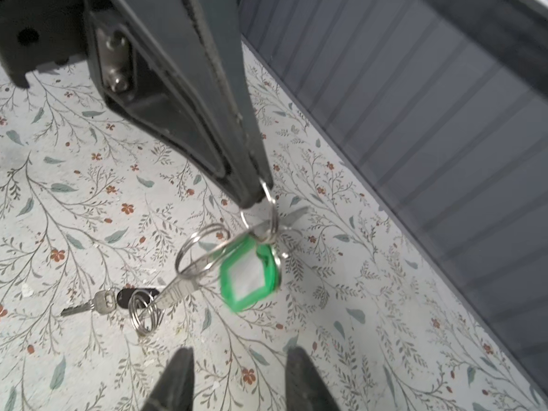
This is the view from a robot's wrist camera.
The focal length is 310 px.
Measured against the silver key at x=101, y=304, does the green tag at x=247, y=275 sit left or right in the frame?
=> right
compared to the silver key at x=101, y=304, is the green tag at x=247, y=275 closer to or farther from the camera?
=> closer
